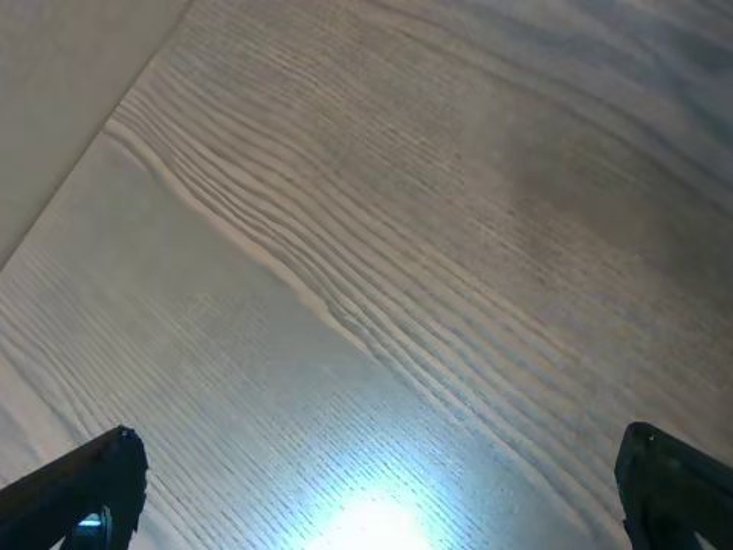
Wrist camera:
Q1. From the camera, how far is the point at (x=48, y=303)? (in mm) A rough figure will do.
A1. about 402 mm

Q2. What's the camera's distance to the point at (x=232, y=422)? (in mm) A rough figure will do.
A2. about 342 mm

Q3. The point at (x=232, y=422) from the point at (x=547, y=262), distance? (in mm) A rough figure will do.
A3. about 234 mm

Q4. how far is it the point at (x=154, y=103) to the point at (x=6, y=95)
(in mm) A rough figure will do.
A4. about 100 mm

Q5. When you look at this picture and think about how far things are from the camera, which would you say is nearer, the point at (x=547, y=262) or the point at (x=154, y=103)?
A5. the point at (x=547, y=262)

